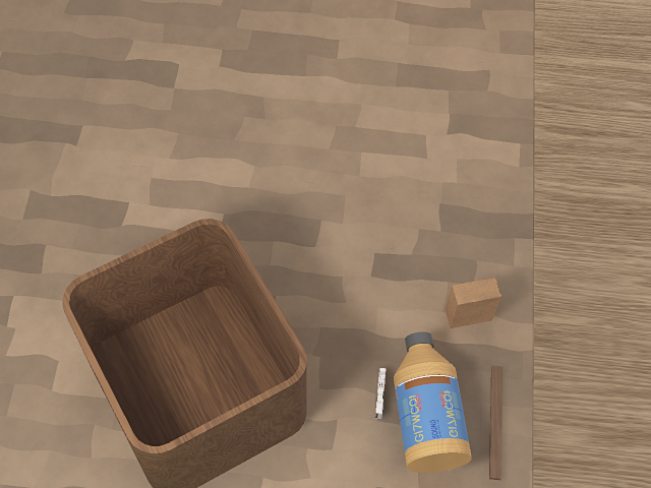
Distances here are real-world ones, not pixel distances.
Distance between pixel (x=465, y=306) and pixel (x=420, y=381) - 10.8 cm
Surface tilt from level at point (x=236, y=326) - 0 deg
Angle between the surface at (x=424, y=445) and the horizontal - 30 deg
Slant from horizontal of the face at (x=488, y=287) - 0 deg
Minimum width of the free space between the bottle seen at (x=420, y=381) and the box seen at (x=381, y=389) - 1.1 cm
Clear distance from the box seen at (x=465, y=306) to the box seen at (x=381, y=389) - 9.5 cm
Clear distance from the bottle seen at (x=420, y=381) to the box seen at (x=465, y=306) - 3.6 cm
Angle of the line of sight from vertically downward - 29 deg
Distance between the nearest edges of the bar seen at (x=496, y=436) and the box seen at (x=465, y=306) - 5.5 cm
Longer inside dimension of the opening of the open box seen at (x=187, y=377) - 19.5 cm
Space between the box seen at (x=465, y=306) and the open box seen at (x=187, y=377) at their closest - 19.0 cm
